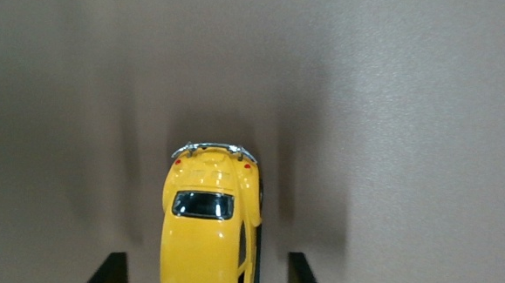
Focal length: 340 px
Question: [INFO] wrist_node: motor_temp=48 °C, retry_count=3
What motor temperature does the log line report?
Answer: 48 °C

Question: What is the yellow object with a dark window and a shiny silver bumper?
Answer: A toy car

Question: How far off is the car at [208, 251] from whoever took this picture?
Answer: 0.140 meters

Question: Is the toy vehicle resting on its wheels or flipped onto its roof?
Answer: Upright, on its wheels

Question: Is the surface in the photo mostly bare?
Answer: Yes, mostly bare

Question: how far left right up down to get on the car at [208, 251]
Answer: right 0.002 meters; up 0.017 meters

